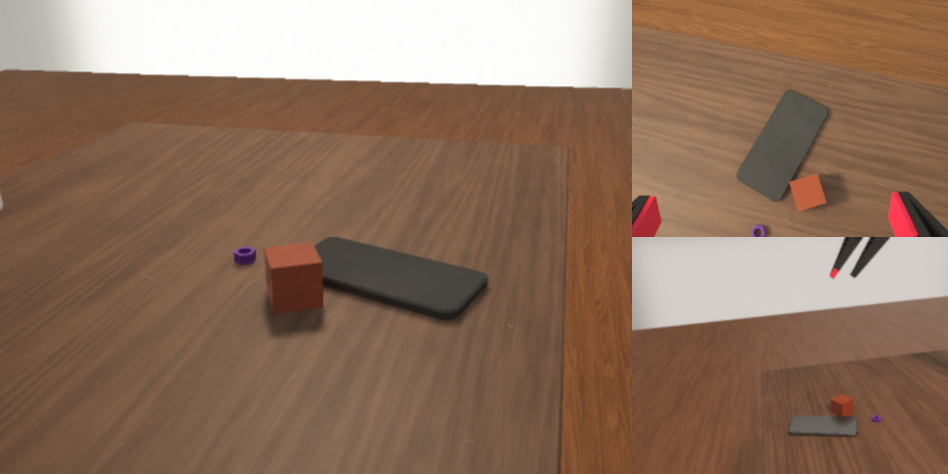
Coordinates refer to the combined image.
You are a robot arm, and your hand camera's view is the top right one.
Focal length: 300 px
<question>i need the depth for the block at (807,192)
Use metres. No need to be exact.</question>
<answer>~0.37 m</answer>
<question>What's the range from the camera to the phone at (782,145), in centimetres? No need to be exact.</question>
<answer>~42 cm</answer>
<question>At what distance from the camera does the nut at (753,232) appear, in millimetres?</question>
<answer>~393 mm</answer>
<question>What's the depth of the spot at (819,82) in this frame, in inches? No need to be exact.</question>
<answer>~17 in</answer>
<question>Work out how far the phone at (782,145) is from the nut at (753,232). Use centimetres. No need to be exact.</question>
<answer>~11 cm</answer>
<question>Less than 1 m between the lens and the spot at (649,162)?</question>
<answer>yes</answer>
